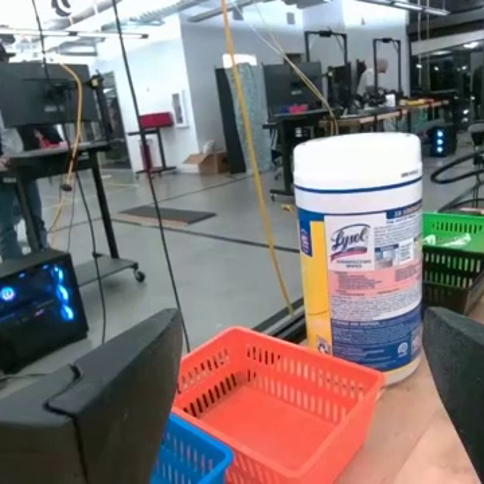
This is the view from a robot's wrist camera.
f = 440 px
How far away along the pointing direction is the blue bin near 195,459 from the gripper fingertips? The blue bin near 195,459 is 11.2 cm ahead.
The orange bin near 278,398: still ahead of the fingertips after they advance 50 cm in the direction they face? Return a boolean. False
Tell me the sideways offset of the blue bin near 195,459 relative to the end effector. About 5.1 cm to the left.
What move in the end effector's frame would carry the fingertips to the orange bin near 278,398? It's 0.5 cm to the right, 19.8 cm down and 21.4 cm forward in the gripper's frame.
